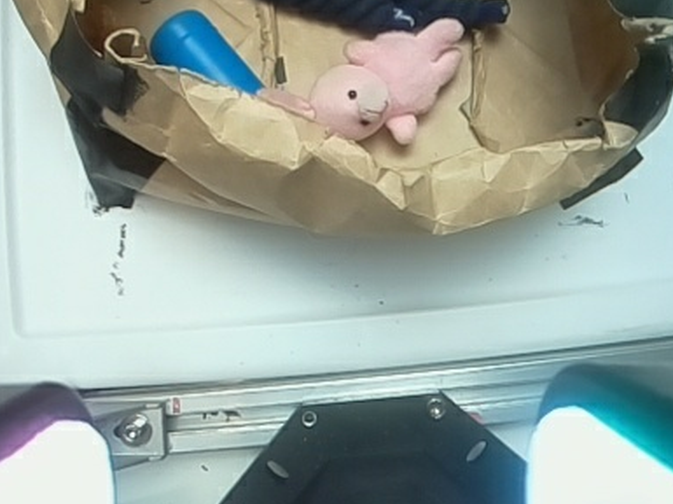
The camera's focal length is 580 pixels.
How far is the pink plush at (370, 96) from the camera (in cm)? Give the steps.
True size ≈ 4.4 cm
Edges: (357, 42), (379, 128)
Size in the image = sqrt((379 - 357)^2 + (128 - 42)^2) = 89 px
Depth = focal length * true size / size in the image = 580 * 4.4 / 89 = 28.7 cm
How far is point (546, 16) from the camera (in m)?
0.291
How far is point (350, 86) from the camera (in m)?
0.268
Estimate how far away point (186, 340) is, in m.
0.301
